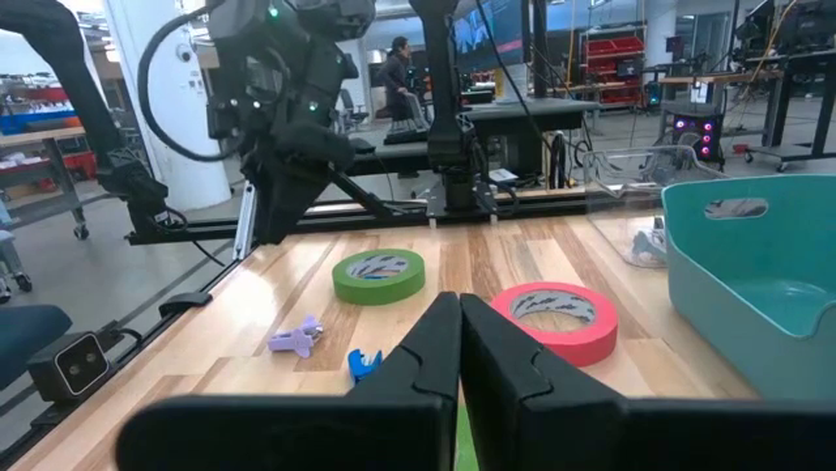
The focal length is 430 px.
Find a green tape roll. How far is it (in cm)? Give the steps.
Pixel: (379, 276)
Edges: (333, 282), (424, 272)
Size in pixels = √((424 − 333)² + (282 − 272)²) = 92 px
Physical size ≈ 11.3 cm
Depth = focal length × physical size ÷ size in pixels = 430 × 11.3 ÷ 92 = 52.8 cm
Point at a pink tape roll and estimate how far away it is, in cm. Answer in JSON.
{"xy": [584, 346], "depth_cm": 36.0}
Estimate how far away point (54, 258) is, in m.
3.188
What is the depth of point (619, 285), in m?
0.491
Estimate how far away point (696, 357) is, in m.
0.362
